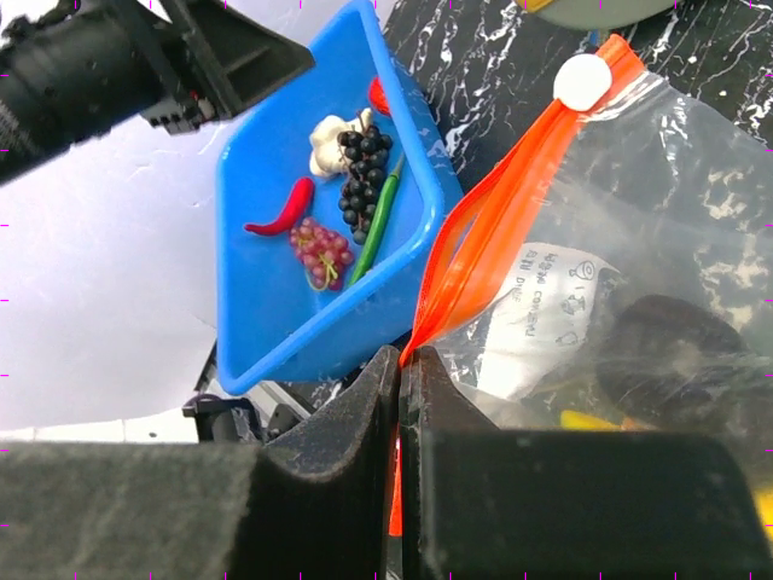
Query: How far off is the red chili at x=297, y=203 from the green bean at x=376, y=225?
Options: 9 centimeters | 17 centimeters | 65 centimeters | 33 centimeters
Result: 17 centimeters
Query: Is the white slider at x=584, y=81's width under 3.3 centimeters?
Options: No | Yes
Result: Yes
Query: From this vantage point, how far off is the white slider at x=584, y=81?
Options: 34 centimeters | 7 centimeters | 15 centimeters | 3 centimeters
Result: 15 centimeters
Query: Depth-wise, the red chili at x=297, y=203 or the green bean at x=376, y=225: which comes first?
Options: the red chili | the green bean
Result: the green bean
